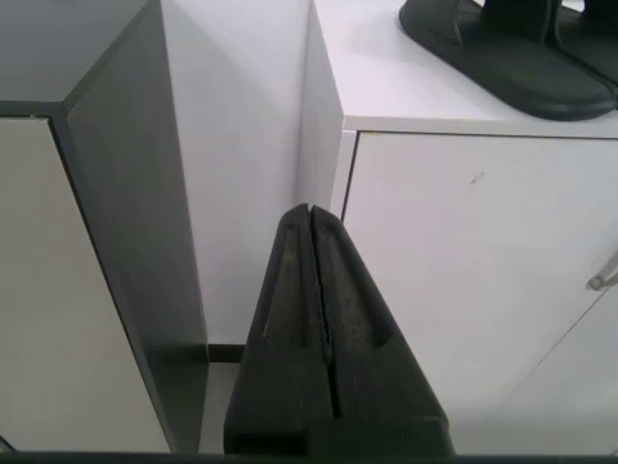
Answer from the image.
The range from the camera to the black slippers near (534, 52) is 11 inches.
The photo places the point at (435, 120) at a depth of 9 inches.
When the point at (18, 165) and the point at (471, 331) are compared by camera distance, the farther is the point at (471, 331).
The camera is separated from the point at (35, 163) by 9 inches.
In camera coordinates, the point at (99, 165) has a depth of 11 inches.
